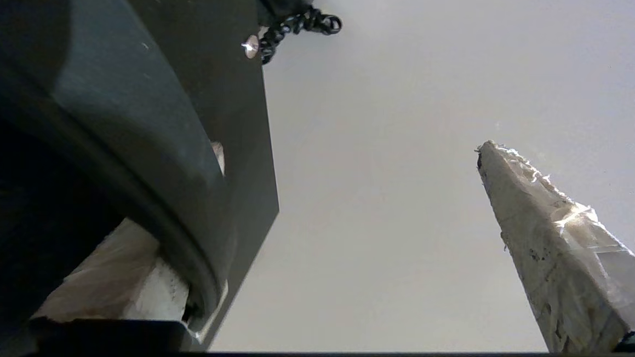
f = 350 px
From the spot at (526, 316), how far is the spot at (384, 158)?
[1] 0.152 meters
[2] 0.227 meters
1

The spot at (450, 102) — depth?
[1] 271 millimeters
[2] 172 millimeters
1

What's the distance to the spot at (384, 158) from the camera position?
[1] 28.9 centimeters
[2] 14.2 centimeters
1

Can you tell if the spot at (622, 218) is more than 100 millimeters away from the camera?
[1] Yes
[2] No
1

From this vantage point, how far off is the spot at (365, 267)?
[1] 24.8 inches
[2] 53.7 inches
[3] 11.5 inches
3

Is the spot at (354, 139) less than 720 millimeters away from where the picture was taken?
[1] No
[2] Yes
2

